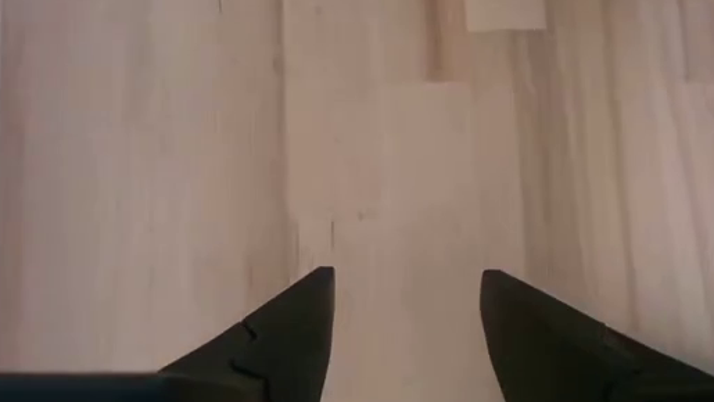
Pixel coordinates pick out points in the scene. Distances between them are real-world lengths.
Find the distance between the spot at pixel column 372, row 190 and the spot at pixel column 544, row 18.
5.0 inches

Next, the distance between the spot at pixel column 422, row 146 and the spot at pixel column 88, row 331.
6.9 inches

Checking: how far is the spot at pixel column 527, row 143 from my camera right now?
8.6 inches

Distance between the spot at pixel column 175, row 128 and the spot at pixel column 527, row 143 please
6.8 inches

